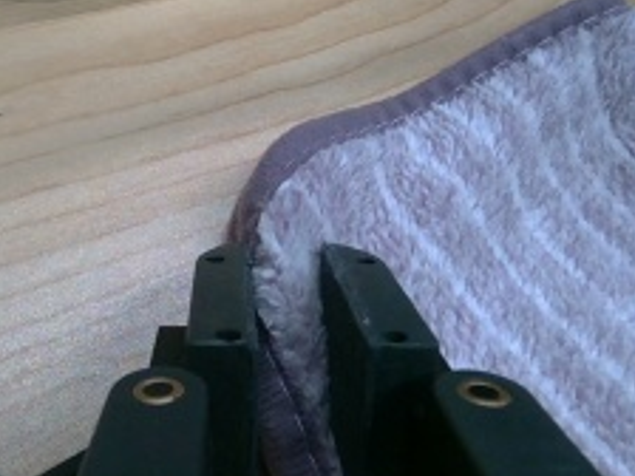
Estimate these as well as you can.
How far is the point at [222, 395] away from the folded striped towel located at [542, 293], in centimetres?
7.8 cm.
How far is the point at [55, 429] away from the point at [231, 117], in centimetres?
8.1 cm.
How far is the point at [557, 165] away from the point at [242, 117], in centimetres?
7.7 cm.
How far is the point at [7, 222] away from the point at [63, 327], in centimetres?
2.4 cm.
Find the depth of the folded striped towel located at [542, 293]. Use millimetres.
128 mm.
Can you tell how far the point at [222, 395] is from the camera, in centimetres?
7.3 cm.
